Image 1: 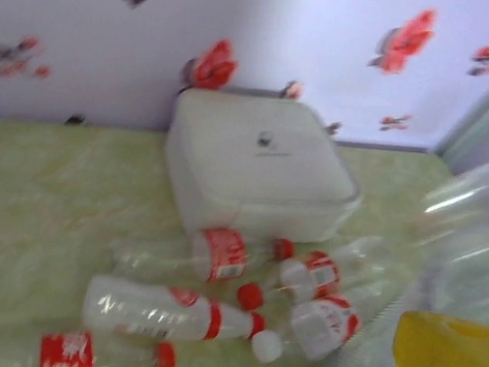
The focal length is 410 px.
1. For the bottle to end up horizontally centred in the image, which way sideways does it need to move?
Right.
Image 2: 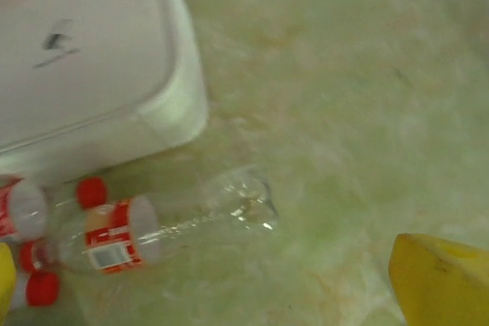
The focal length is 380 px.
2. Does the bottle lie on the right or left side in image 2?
Left.
